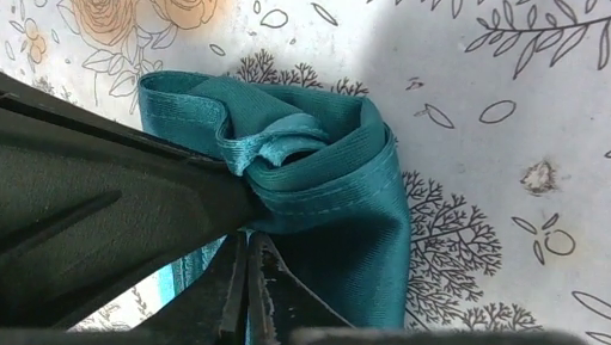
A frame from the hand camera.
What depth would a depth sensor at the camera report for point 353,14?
12.3 cm
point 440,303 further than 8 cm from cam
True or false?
true
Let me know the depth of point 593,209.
10.6 cm
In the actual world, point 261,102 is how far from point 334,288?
5.0 cm
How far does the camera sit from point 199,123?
13.7 cm
